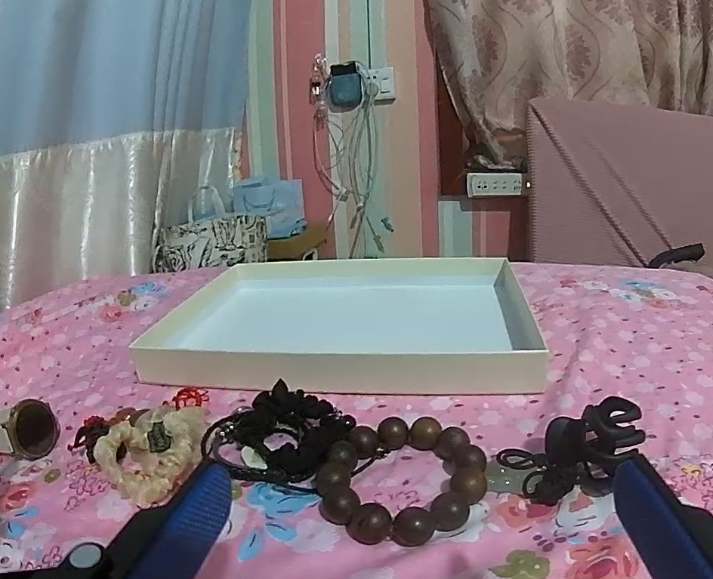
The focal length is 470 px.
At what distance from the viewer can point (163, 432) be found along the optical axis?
26.2cm

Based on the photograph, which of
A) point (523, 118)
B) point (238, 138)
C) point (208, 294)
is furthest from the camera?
point (238, 138)

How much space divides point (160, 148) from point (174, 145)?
11.0 cm

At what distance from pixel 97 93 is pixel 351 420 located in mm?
754

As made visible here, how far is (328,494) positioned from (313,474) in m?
0.032

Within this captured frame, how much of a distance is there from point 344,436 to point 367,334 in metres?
0.171

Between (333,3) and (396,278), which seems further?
(333,3)

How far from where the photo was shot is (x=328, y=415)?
10.96 inches

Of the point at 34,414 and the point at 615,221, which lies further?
the point at 615,221

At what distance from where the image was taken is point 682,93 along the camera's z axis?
3.164ft

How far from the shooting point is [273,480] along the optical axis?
24.0 centimetres

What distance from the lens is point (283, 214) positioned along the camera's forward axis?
1163mm

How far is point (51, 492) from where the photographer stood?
0.227 m

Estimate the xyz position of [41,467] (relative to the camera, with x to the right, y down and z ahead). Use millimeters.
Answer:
(-224, 116, 251)

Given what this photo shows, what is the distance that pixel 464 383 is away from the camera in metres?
0.309

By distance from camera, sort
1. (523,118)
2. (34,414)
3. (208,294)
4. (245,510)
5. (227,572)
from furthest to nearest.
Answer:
(523,118), (208,294), (34,414), (245,510), (227,572)

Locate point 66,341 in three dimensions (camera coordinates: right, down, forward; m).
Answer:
(-0.324, 0.050, 0.441)

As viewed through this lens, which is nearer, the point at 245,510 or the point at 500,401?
the point at 245,510

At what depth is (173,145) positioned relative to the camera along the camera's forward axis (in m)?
0.930

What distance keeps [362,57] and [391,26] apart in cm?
11.5

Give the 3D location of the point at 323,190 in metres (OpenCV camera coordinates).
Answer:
(-0.095, -0.275, 1.276)

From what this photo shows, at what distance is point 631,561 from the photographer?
15.1 cm

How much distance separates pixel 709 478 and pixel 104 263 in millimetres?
893
